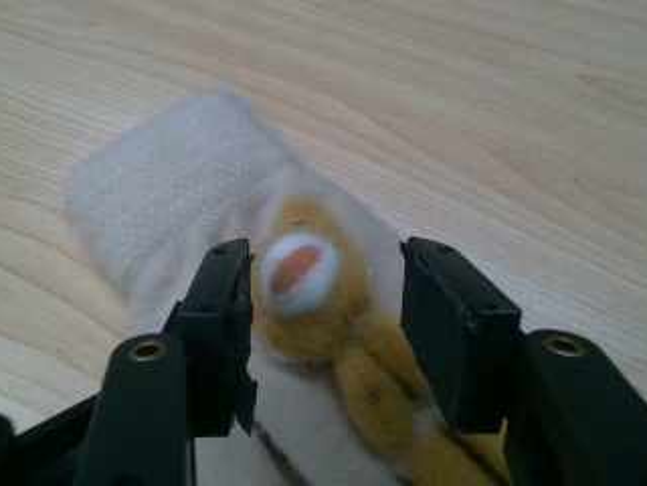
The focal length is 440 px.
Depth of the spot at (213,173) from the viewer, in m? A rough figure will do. 0.16 m.
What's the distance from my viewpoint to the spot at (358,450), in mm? 124 mm.
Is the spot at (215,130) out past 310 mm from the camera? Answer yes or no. No.
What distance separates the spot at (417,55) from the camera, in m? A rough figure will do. 0.20 m.
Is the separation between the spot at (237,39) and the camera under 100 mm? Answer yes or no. No.
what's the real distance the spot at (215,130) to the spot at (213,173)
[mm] 20 mm.
